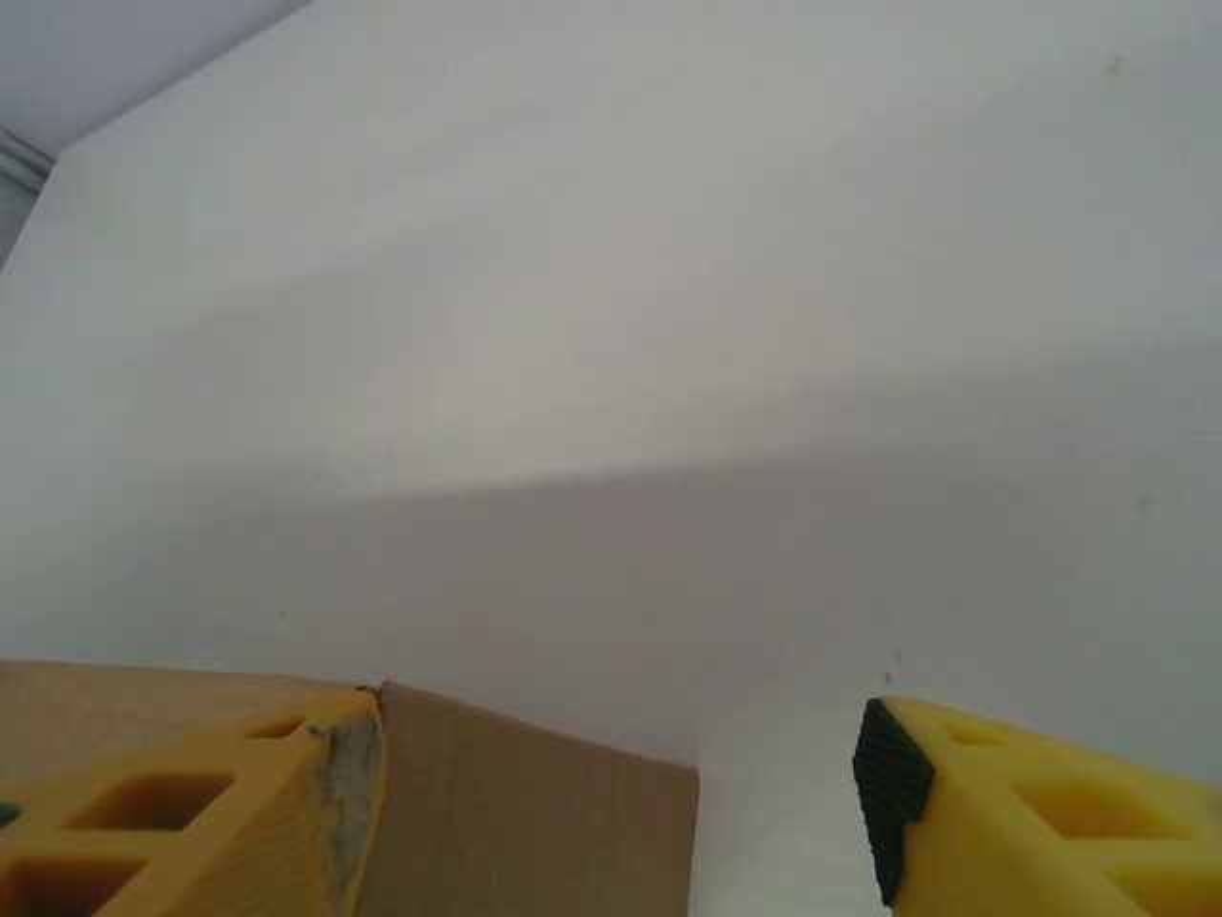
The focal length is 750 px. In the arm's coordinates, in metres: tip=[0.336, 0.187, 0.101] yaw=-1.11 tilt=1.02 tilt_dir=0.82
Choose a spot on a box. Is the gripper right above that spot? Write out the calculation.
Box: pixel (516, 824)
Where the gripper would land: (825, 778)
Gap right in the image ≈ -0.034 m
Gap up in the image ≈ -0.009 m
Image right, in the arm's axes = (cos(yaw), sin(yaw)) = (cos(-1.11), sin(-1.11)) = (0.445, -0.896)
Image up, in the arm's axes = (-sin(yaw), cos(yaw)) = (0.896, 0.445)
Move = gap right * image right + gap up * image up = -0.034 * (0.445, -0.896) + (-0.009) * (0.896, 0.445) = (-0.023, 0.026) m
New position = tip + move = (0.336, 0.187) + (-0.023, 0.026) = (0.313, 0.213) m
Distance to move = sqrt((-0.023)^2 + 0.026^2) = 0.035 m
Lined up (within 0.02 m)? 0.035 >= 0.02, so no
